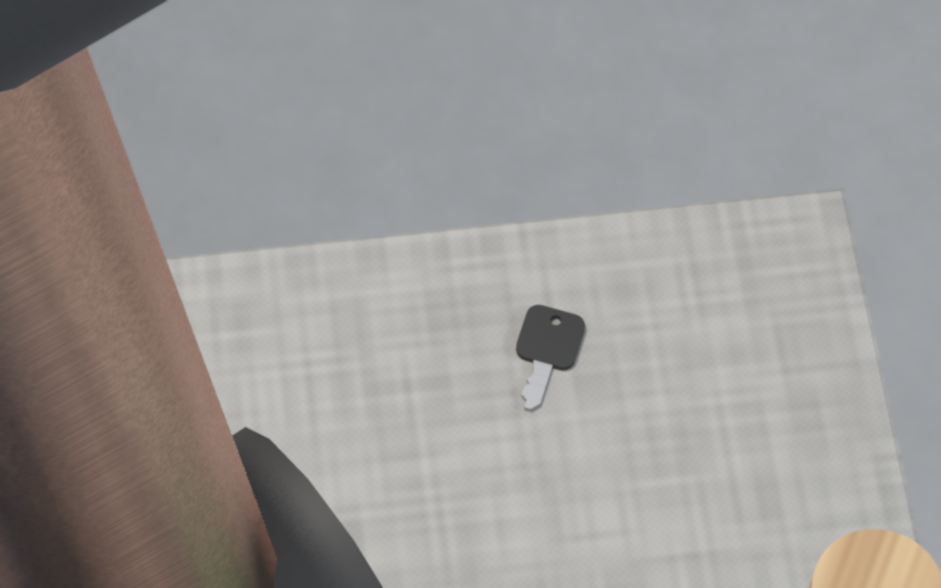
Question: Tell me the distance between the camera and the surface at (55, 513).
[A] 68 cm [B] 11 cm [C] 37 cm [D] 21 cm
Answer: A

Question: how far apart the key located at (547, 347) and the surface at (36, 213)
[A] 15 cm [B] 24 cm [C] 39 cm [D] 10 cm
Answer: C

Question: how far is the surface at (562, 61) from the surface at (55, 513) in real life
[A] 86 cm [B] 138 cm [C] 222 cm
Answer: B

